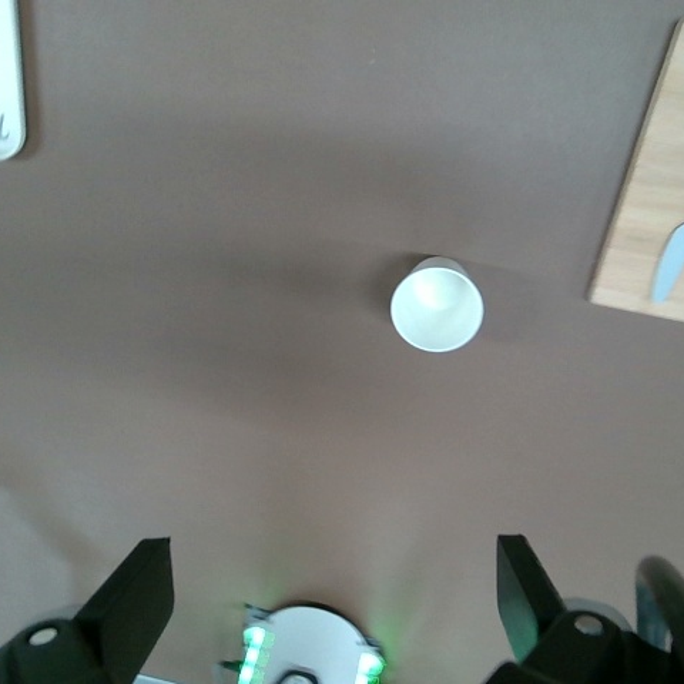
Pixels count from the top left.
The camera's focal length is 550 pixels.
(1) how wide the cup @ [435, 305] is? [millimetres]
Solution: Best guess: 77 mm.
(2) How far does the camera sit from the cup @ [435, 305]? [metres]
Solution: It's 0.493 m away.
